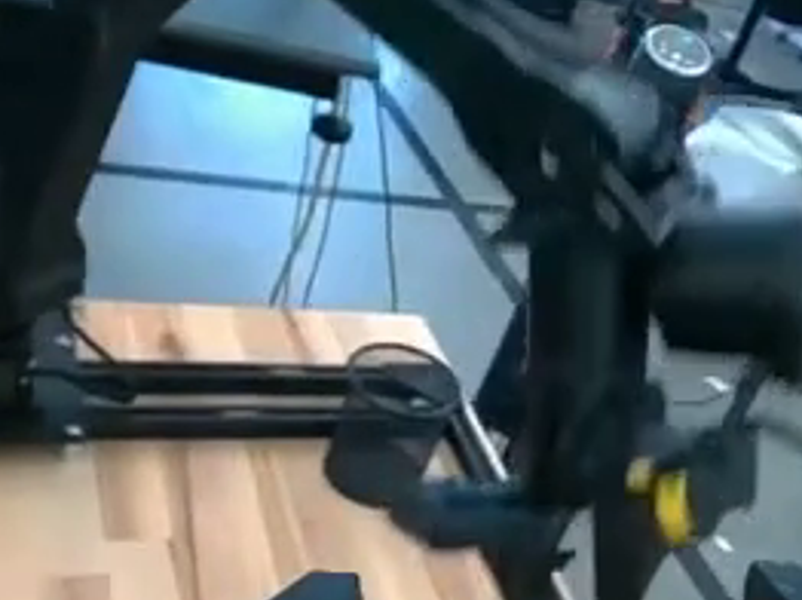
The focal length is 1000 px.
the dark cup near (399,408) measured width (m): 0.080
